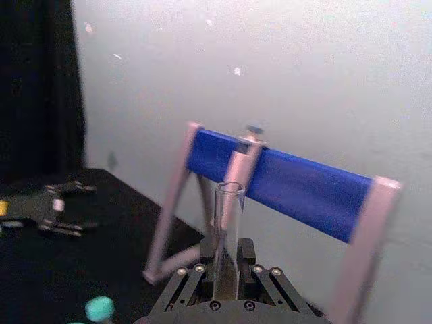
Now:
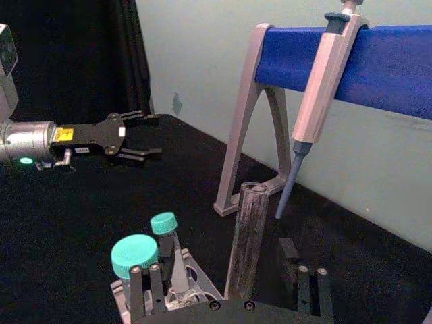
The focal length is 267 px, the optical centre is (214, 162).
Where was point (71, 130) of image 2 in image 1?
[4, 204]
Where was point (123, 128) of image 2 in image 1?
[59, 201]
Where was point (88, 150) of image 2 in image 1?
[20, 224]
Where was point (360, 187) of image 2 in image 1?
[270, 255]
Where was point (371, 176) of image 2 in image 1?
[278, 246]
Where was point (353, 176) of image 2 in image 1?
[265, 245]
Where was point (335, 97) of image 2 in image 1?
[245, 194]
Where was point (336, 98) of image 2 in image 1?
[246, 195]
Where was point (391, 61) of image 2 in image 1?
[280, 176]
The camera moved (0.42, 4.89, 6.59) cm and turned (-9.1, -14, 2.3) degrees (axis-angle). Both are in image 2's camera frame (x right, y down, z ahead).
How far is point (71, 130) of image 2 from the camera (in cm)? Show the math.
In image 1: (4, 204)
Lens distortion: small
With the camera's turn undone = (4, 204) rotated by (9.1, 14, -2.3) degrees = (97, 164)
Disparity in y = 164 − 130 = 34 px
Pixels from centre = 164 − 162 = 2 px
Depth = (focal length × move down − pixels from centre × move ahead) ÷ disparity = (267 × 4.89 − 2 × 6.59) ÷ 34 = (1305.63 − 13.18) ÷ 34 = 1292.45 ÷ 34 = 38.0 cm
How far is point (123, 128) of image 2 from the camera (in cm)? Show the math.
In image 1: (59, 201)
Lens distortion: small
With the camera's turn undone = (59, 201) rotated by (9.1, 14, -2.3) degrees = (139, 161)
Disparity in y = 161 − 128 = 33 px
Pixels from centre = 161 − 162 = -1 px
Depth = (focal length × move down − pixels from centre × move ahead) ÷ disparity = (267 × 4.89 − (-1) × 6.59) ÷ 33 = (1305.63 − (-6.59)) ÷ 33 = 1312.22 ÷ 33 = 39.8 cm
